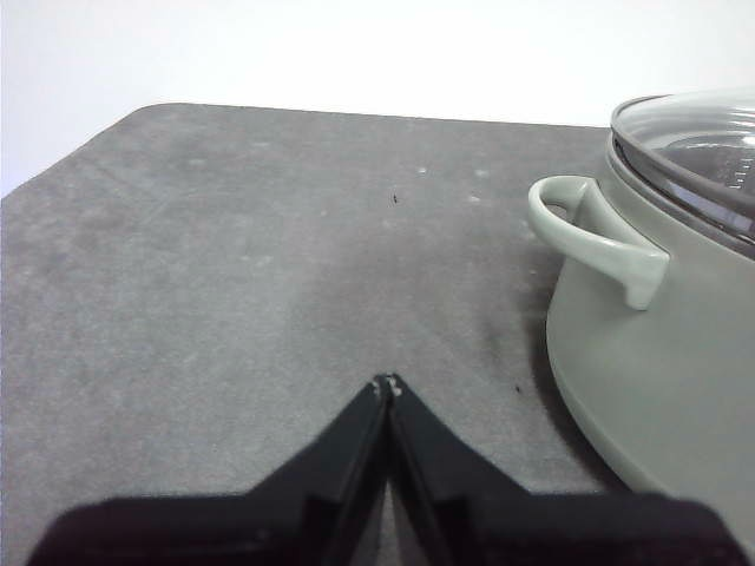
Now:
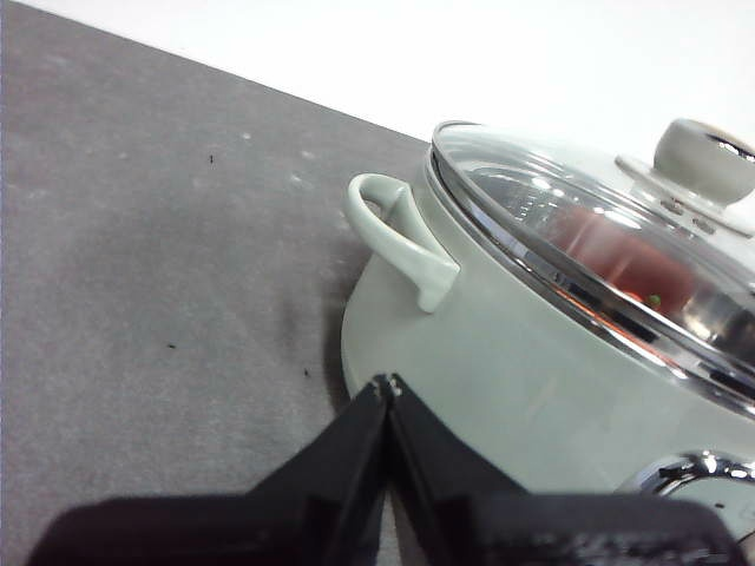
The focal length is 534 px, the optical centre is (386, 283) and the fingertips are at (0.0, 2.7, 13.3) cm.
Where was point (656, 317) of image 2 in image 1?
out of view
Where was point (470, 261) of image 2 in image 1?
[680, 246]
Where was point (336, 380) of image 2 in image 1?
[551, 393]
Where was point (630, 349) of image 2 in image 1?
out of view
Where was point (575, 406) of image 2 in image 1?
out of view
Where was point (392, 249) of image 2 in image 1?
[586, 249]
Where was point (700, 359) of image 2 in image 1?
out of view
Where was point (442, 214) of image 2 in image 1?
[637, 201]
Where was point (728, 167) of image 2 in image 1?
out of view
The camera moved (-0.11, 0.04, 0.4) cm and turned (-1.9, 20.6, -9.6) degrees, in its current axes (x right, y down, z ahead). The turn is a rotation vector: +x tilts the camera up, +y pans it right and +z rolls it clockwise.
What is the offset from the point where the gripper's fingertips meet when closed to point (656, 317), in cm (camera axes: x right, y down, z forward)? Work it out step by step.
Same point in image 1: out of view, so can't triangulate
Depth by eye ~ 17.2 cm
Right of the camera = (x - centre x) * depth / focal length = (656 - 386) * 17.2 / 534 = 8.7 cm
Down from the camera = (y - centre y) * depth / focal length = (317 - 283) * 17.2 / 534 = 1.1 cm
Offset = (right, down, depth) - fingertips = (8.7, 1.1, 17.2) - (0.0, 2.7, 13.3) = (8.7, -1.6, 3.9) cm
Would the fingertips close on that exact spot? no
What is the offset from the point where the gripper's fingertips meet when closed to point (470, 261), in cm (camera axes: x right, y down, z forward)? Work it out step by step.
Same point in image 1: (680, 246)
Lens distortion: small
Corrected for the turn = (680, 246) rotated by (1.9, -20.6, 9.6) degrees = (467, 262)
Shift in x = 467 - 470 = -3 px, too small to triangulate
Depth by eye ~ 20.7 cm
Right of the camera = (x - centre x) * depth / focal length = (470 - 386) * 20.7 / 534 = 3.3 cm
Down from the camera = (y - centre y) * depth / focal length = (261 - 283) * 20.7 / 534 = -0.9 cm
Offset = (right, down, depth) - fingertips = (3.3, -0.9, 20.7) - (0.0, 2.7, 13.3) = (3.3, -3.6, 7.4) cm
Would the fingertips close on that exact spot? no
